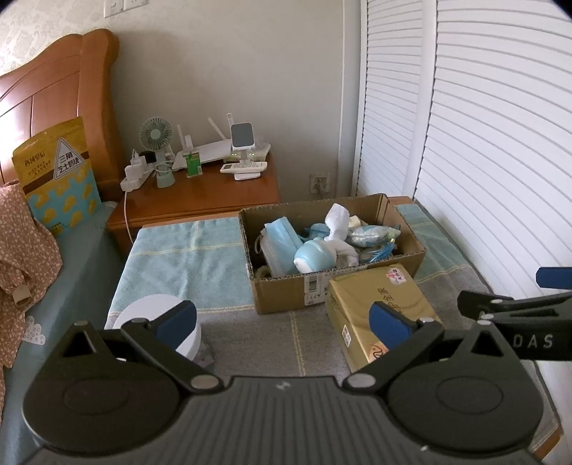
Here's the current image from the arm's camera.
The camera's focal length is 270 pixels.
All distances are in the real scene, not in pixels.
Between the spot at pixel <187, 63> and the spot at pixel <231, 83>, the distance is 18 cm.
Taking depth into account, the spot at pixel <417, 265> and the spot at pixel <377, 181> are 57 cm apart.
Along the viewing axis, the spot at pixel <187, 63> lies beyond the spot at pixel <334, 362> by 46 cm.
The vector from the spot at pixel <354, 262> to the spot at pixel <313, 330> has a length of 10 cm.
